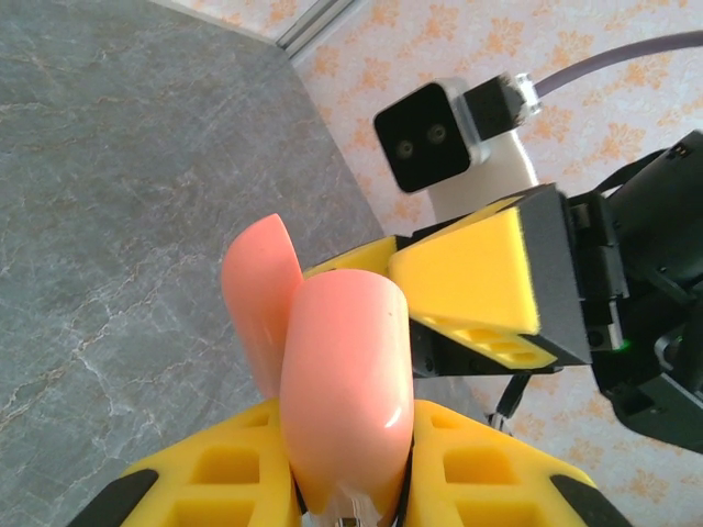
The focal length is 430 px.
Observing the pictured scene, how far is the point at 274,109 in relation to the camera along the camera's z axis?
1.895 ft

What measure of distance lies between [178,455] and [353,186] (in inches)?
24.65

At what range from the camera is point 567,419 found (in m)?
0.697

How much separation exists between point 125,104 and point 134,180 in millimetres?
80

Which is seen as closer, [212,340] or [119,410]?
[119,410]

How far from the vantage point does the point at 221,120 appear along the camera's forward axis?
0.471m

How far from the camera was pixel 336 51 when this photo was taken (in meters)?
0.718

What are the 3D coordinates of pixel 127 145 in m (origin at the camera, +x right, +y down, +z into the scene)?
(-0.180, -0.098, 0.353)

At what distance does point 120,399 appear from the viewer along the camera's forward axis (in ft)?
0.860

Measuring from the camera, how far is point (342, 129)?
0.748 meters

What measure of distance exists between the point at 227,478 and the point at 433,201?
0.175 m

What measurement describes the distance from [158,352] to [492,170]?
0.243 m

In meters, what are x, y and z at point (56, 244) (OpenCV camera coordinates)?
(-0.184, -0.013, 0.272)

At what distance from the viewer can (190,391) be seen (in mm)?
302

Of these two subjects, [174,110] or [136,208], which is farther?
[174,110]

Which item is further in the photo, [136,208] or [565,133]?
[565,133]

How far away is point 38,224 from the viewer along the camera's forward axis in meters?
0.269

